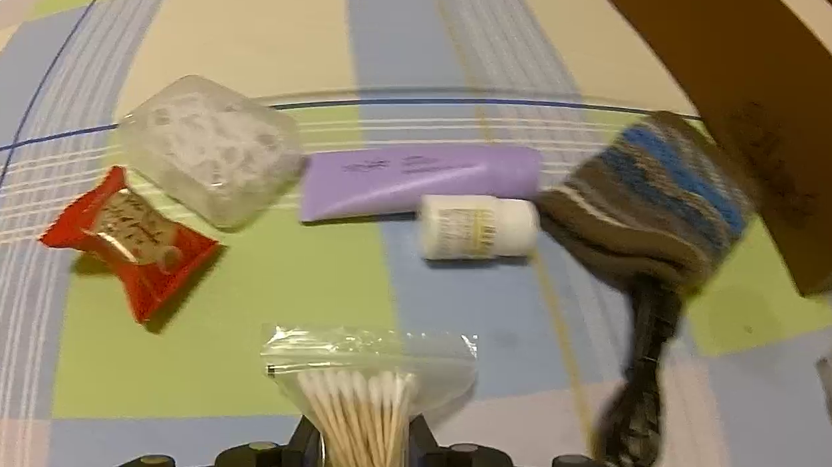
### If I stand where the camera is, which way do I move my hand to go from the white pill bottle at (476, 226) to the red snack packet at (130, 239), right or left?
left

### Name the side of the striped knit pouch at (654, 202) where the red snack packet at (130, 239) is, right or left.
left

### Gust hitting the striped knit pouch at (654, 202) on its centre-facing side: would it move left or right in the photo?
right

